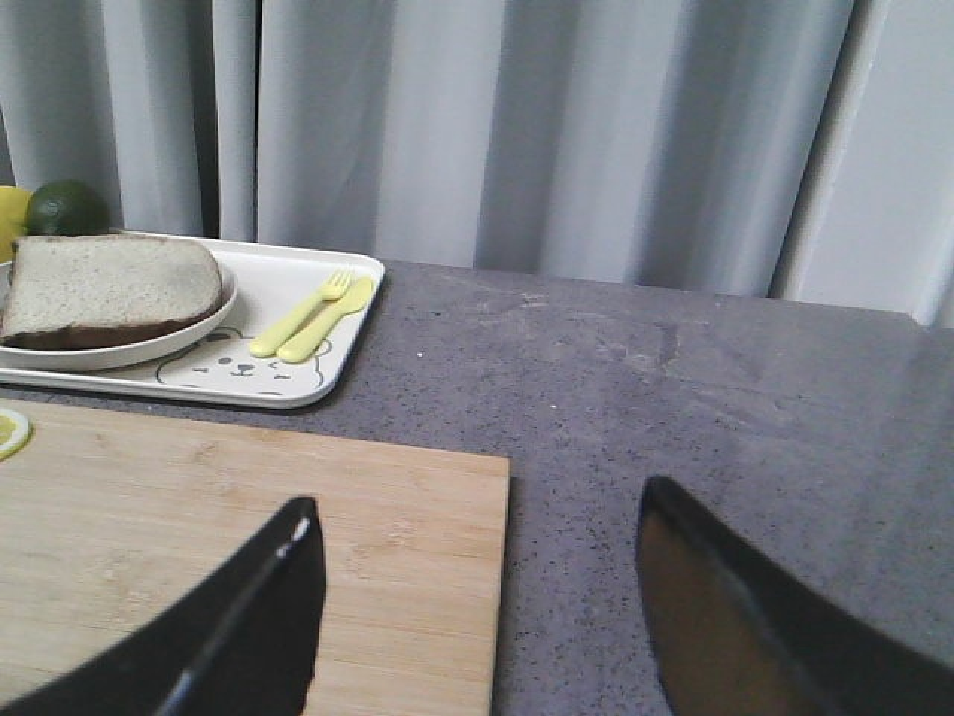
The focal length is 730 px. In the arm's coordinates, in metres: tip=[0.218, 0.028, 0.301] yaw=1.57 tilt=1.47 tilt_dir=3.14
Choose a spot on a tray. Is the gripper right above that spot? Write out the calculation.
Tray: at (216, 372)
Spot straight below the gripper: below the picture
Error right in the picture ≈ -0.179 m
Error up in the picture ≈ 0.362 m
Picture right, in the arm's axes = (cos(yaw), sin(yaw)) = (cos(1.57), sin(1.57)) = (0.001, 1.000)
Picture up, in the arm's axes = (-sin(yaw), cos(yaw)) = (-1.000, 0.001)
Move = error right * picture right + error up * picture up = -0.179 * (0.001, 1.000) + 0.362 * (-1.000, 0.001) = (-0.362, -0.179) m
Target = tip + move = (0.218, 0.028) + (-0.362, -0.179) = (-0.144, -0.151) m
Length of the move = sqrt((-0.362)^2 + (-0.179)^2) = 0.404 m
Lined up (within 0.02 m)? 0.404 >= 0.02, so no
